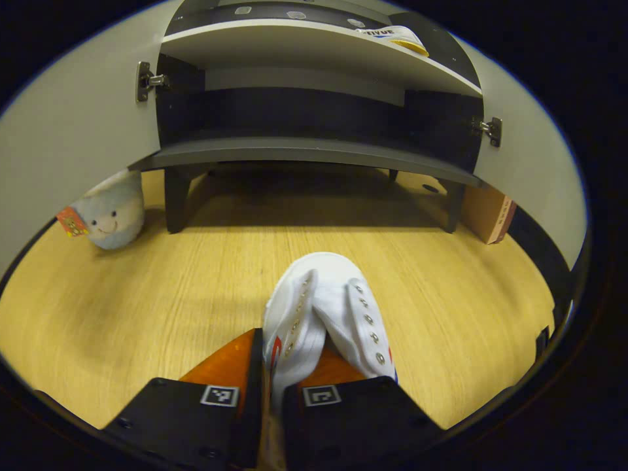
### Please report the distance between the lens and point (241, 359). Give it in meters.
It's about 0.090 m away.

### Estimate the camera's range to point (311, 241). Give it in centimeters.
Looks like 27.0 cm.

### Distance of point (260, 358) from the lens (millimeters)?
Point (260, 358) sits about 93 mm away.

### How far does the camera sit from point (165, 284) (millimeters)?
Somewhere near 178 mm.

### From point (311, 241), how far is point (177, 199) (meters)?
Estimated: 0.192 m.

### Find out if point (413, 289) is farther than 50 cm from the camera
Nope.

